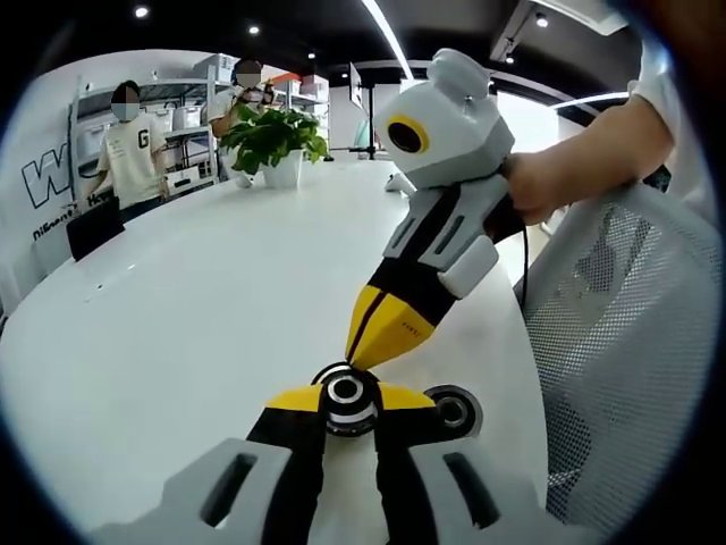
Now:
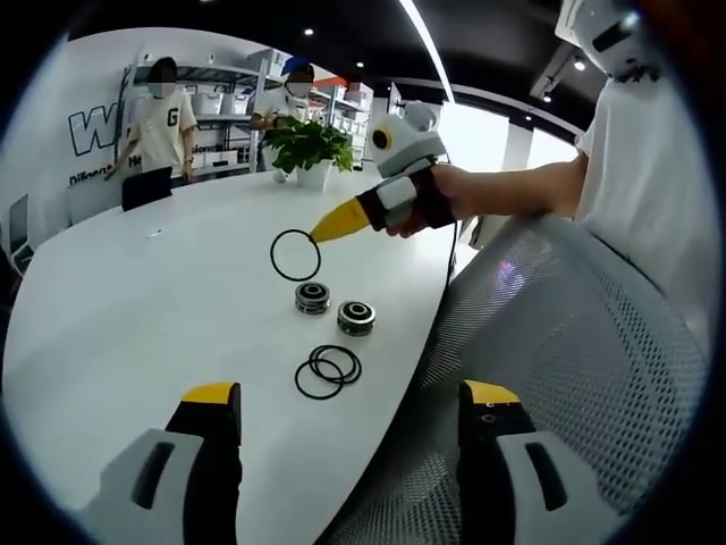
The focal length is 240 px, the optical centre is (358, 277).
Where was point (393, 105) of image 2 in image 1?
[355, 86]
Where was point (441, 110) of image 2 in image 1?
[401, 89]
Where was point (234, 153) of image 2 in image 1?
[195, 169]
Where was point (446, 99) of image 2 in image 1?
[404, 77]
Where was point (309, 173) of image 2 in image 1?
[277, 169]
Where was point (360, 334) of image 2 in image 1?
hidden
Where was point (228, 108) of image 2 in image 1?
[181, 123]
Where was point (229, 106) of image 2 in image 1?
[182, 120]
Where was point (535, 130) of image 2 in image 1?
[499, 93]
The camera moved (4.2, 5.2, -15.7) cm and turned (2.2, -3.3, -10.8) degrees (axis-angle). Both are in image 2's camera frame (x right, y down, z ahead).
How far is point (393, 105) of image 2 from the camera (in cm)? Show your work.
Match in image 1: (355, 86)
Lens distortion: too large to triangulate
Estimated depth ≈ 177.3 cm
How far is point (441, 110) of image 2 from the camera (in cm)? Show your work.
Match in image 1: (401, 89)
Lens distortion: too large to triangulate
Estimated depth ≈ 464.2 cm
